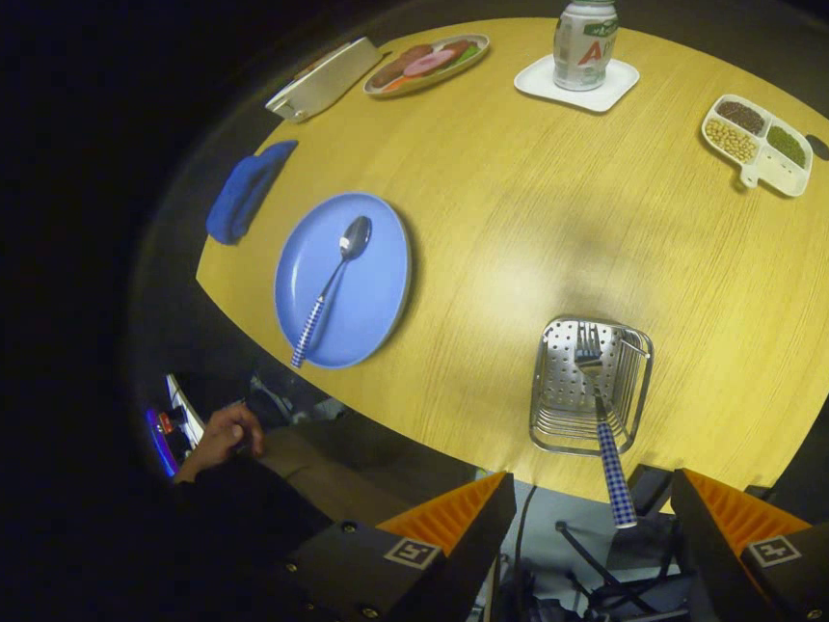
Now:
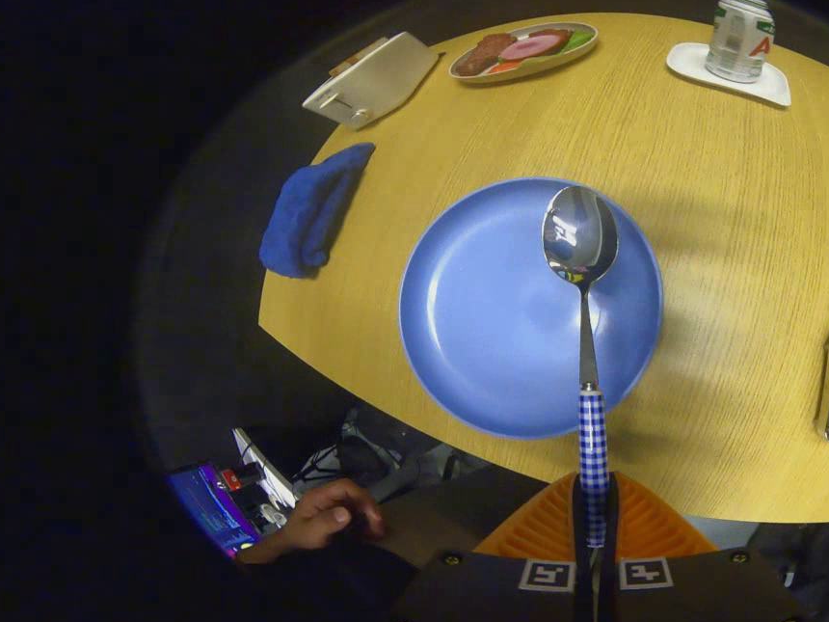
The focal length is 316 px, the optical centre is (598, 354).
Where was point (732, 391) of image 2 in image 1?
[458, 354]
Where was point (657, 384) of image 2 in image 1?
[408, 342]
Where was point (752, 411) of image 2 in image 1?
[475, 373]
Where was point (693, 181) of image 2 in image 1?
[468, 189]
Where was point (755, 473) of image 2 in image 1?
[482, 427]
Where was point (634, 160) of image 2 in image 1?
[435, 172]
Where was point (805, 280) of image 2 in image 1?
[536, 271]
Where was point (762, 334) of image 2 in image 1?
[486, 312]
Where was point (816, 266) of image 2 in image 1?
[552, 260]
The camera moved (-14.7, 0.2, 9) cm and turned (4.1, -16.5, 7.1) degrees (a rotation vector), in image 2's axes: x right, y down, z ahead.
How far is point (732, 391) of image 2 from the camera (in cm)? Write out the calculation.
In image 1: (458, 354)
Lens distortion: too large to triangulate
Depth ≈ 22.2 cm
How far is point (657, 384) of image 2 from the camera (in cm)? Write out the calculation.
In image 1: (408, 342)
Lens distortion: too large to triangulate
Depth ≈ 22.9 cm
